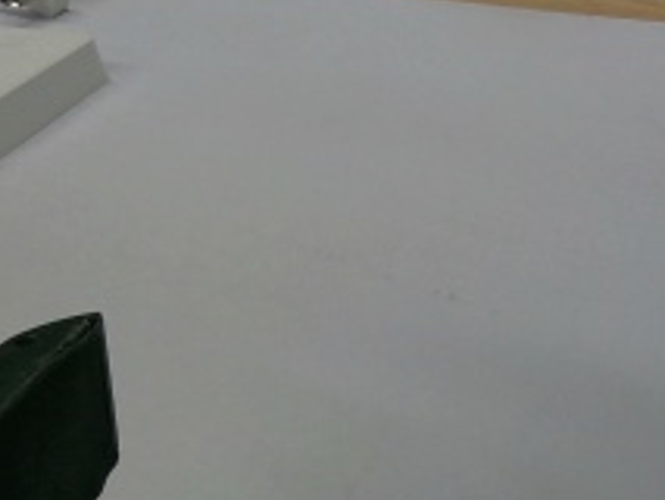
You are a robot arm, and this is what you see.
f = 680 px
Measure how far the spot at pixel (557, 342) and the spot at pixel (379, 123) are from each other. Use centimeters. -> 14.5
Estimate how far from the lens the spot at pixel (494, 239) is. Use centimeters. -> 23.4
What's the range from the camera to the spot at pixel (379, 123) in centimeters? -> 30.5
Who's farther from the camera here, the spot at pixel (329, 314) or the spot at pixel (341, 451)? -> spot at pixel (329, 314)
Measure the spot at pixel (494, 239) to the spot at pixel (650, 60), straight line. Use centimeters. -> 15.7
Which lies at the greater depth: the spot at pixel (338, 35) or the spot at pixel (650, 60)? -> spot at pixel (338, 35)
